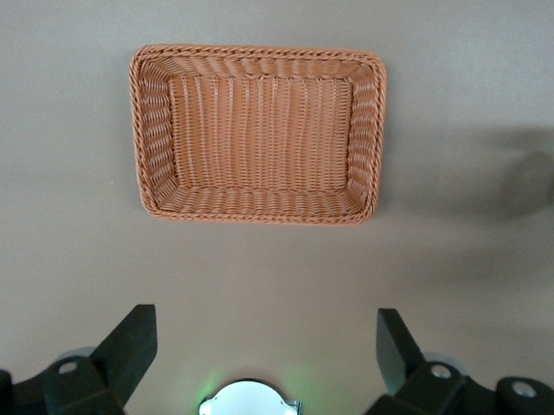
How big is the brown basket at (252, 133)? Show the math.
True size: about 34.4 cm
Edges: (134, 130), (381, 138)
Apparent size = sqrt((381 - 134)^2 + (138 - 130)^2) = 247 px
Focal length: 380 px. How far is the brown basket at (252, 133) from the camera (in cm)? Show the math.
Depth = focal length * true size / apparent size = 380 * 34.4 / 247 = 52.9 cm
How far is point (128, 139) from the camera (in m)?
0.58
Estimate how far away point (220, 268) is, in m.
0.64
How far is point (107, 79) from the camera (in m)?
0.56
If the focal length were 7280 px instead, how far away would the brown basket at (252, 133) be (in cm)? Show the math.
Depth = focal length * true size / apparent size = 7280 * 34.4 / 247 = 1013.9 cm
